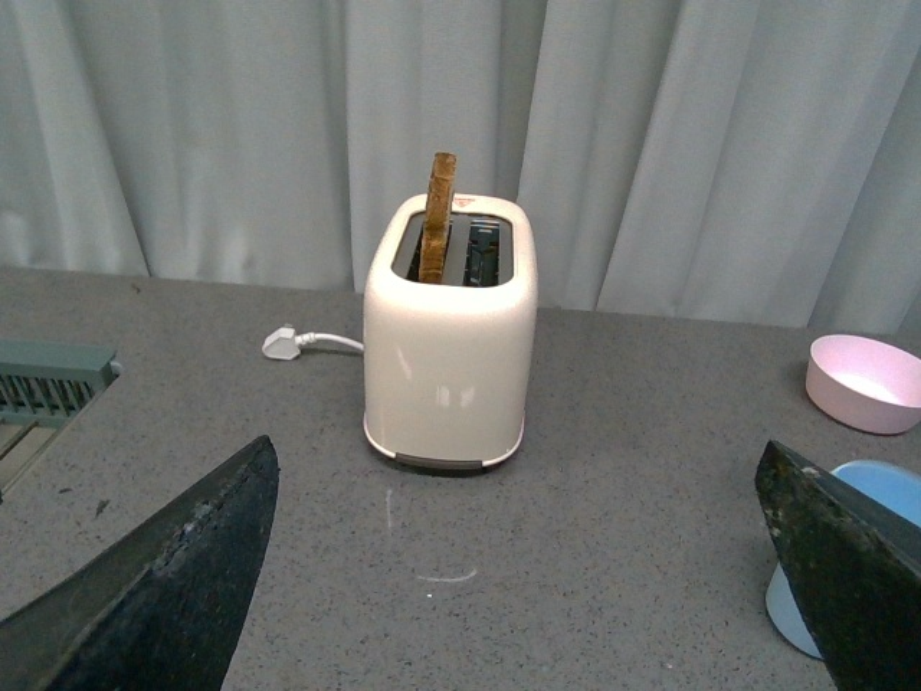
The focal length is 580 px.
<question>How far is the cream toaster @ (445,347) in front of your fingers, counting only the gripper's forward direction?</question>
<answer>27.3 cm.</answer>
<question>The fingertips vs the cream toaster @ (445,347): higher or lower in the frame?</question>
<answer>Lower.</answer>
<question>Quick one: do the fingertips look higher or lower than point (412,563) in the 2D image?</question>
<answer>Higher.</answer>
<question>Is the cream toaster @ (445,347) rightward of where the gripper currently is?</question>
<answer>No.</answer>
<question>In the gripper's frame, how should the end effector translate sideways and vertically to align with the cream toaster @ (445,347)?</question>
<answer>2.0 cm left and 13.1 cm down.</answer>
